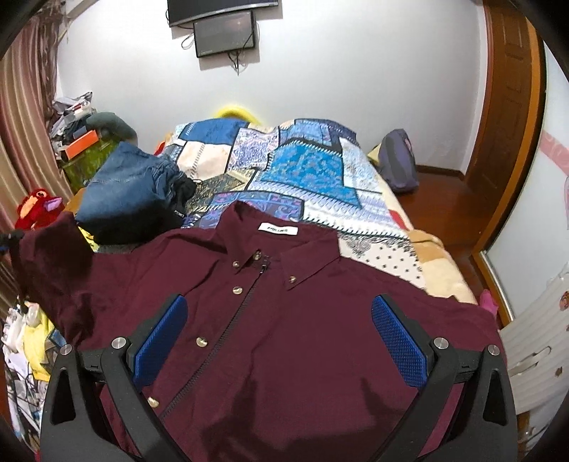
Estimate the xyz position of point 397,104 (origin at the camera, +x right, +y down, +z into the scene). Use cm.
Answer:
(87.5, -96.1, 122.9)

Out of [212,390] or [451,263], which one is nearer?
[212,390]

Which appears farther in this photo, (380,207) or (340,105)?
(340,105)

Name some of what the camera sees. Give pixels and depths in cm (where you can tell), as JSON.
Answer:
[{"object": "dark screen", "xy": [223, 32]}, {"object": "red plush toy", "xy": [37, 208]}, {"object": "blue patchwork quilt", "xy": [302, 166], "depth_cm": 60.3}]

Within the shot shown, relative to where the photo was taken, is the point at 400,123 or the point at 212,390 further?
the point at 400,123

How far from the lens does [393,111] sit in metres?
1.269

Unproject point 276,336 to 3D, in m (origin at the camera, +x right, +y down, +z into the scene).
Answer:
(-0.003, 0.118, 0.236)

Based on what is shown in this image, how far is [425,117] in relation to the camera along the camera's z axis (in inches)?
49.28

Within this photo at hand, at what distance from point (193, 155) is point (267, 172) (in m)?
0.303

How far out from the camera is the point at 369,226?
418mm

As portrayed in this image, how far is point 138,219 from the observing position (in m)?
0.372

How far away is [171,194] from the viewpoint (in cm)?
43.6

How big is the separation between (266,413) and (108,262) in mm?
395

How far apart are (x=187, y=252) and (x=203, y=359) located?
0.622 ft

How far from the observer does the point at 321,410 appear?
155 millimetres

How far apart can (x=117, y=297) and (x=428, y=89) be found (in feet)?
6.617

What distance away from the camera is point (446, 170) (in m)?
1.555

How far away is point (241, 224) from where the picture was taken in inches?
12.87
